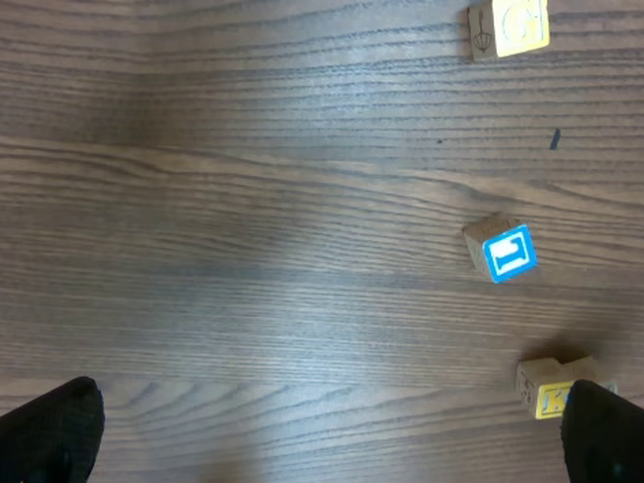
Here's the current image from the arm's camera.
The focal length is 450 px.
- How wide do my fingers need to spread to hold the blue-framed end cube at (508, 250)?
- 1.2 inches
- the block at (508, 22) vs the blue-framed end cube at (508, 250), which is further away
- the blue-framed end cube
